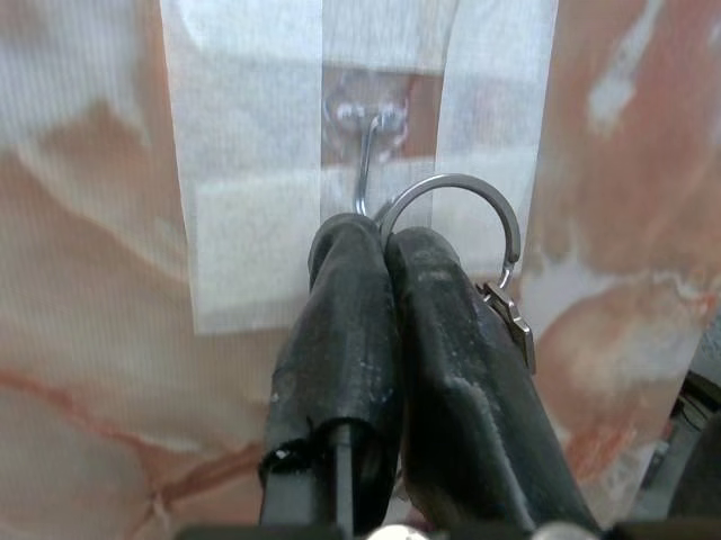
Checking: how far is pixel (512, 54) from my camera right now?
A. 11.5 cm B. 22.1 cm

A

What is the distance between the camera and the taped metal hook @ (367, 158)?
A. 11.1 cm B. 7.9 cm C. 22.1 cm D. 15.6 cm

A

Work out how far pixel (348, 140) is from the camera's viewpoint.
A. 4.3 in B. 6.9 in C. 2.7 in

A

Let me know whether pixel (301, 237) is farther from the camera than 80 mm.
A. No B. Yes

B

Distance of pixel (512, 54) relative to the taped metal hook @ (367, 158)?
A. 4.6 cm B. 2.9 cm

A

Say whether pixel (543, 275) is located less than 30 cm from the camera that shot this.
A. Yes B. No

A

